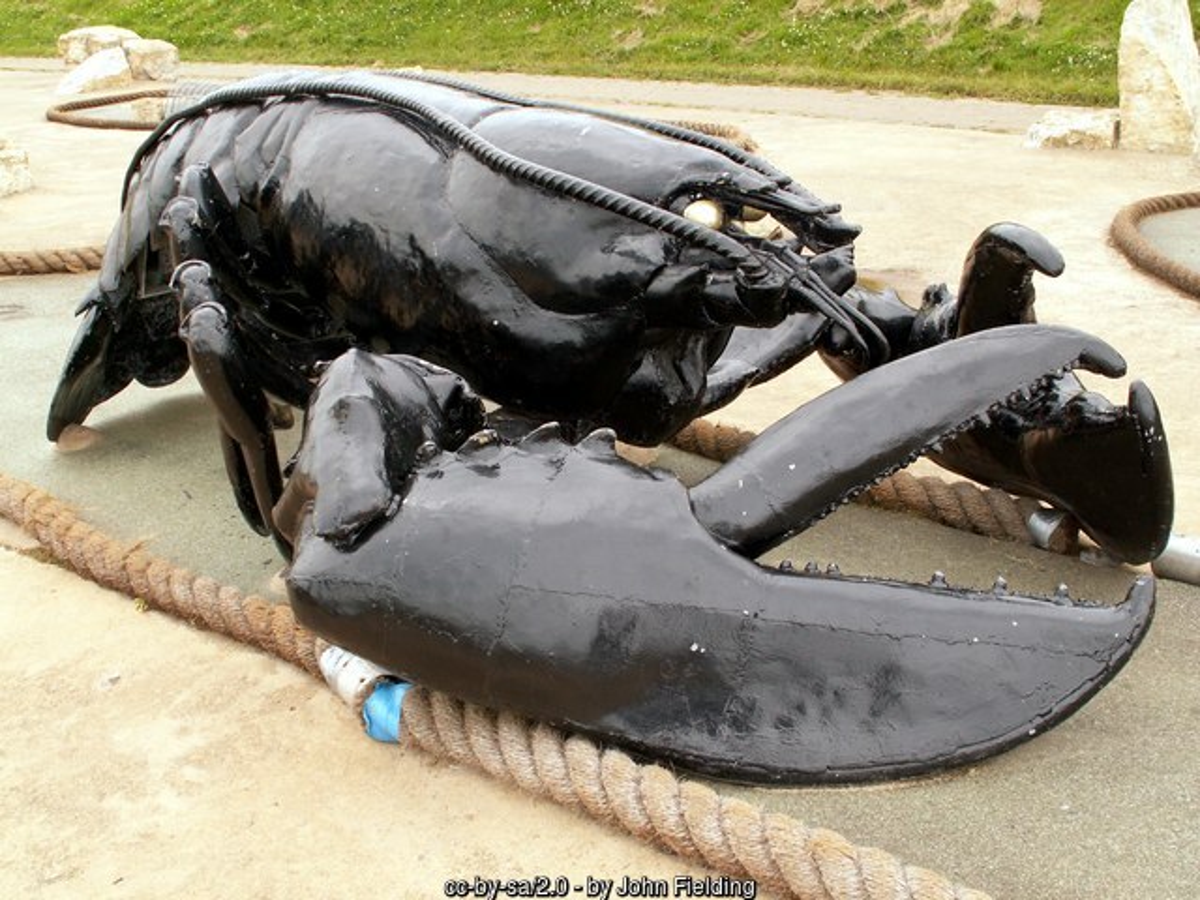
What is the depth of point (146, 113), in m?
12.727
